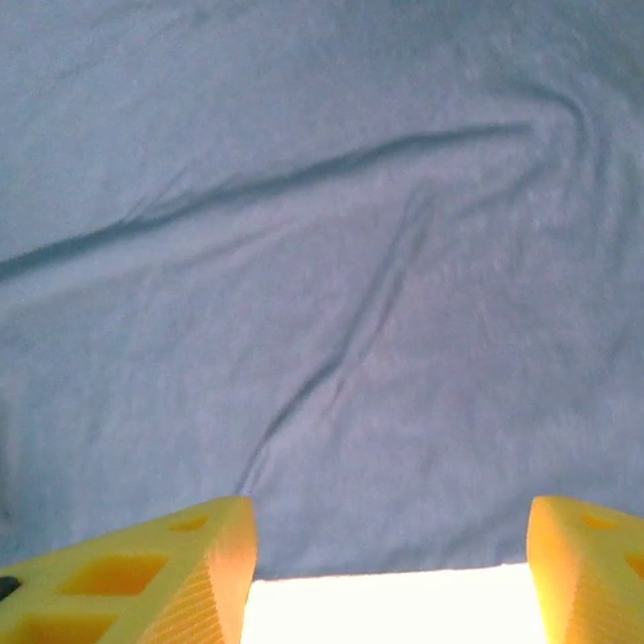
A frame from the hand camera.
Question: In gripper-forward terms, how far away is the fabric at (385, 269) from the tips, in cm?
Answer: Approximately 17 cm.

